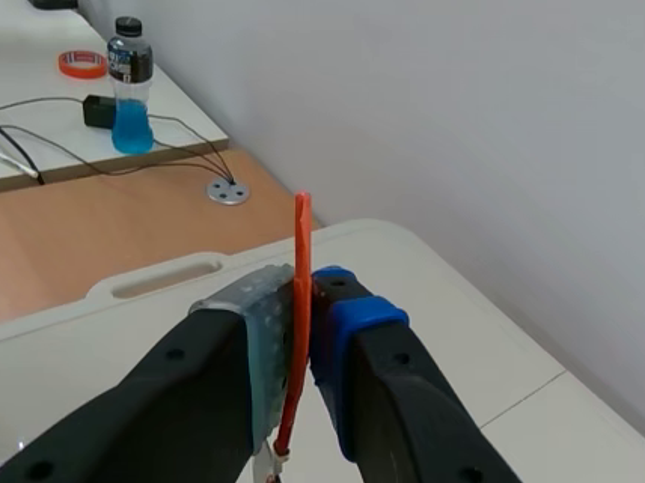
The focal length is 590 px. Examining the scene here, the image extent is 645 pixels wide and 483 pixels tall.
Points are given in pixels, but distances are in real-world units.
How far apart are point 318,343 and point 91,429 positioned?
0.177 ft

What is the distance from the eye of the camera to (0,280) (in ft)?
2.588

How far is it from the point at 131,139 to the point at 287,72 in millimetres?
295

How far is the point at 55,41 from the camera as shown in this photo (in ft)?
4.298

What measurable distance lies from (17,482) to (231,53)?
1.097 m

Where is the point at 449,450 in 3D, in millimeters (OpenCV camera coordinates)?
(15, 25, 68)

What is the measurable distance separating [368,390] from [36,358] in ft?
1.420

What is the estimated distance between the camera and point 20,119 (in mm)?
1060

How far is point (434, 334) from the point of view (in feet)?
1.812

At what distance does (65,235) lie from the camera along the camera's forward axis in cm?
87.5

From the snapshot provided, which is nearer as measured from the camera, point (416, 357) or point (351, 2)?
point (416, 357)

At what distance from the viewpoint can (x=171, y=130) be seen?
112.3cm

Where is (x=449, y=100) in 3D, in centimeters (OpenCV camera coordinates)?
(15.7, -17.4, 72.6)

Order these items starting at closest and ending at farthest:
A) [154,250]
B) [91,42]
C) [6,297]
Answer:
[6,297] < [154,250] < [91,42]

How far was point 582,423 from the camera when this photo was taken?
498 mm

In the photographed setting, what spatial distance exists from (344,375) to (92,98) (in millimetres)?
1093

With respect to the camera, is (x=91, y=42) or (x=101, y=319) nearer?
(x=101, y=319)

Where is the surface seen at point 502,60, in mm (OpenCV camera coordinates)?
(200, -200, 652)

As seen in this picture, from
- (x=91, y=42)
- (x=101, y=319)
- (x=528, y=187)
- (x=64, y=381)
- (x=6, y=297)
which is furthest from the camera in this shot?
(x=91, y=42)

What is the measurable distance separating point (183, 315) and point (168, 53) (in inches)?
36.41

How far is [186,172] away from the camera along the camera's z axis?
1051mm

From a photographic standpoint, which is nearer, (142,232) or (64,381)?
(64,381)

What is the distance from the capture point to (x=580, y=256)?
63.6cm
